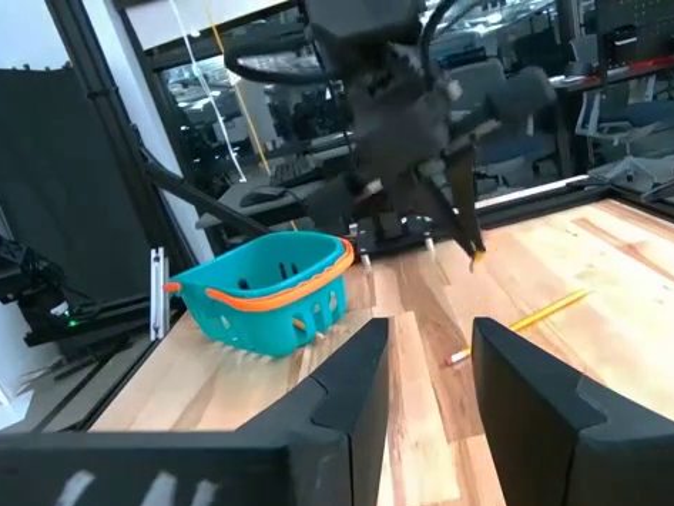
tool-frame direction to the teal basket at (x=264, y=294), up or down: Down.
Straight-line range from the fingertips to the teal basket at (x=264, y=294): 383 millimeters.
